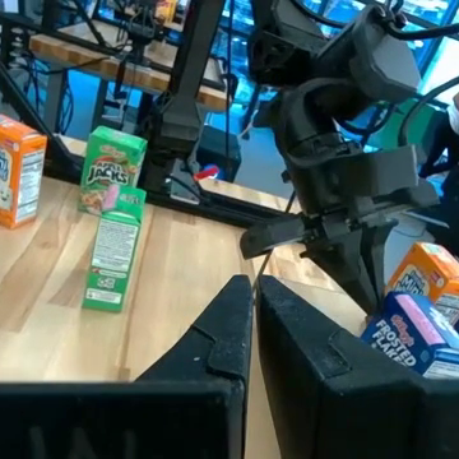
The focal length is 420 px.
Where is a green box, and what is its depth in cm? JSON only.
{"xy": [120, 218], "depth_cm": 40.1}
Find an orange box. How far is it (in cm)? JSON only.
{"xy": [8, 144], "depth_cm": 48.5}
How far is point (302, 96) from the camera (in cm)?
35.7
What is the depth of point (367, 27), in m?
0.307
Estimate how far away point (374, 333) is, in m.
0.354
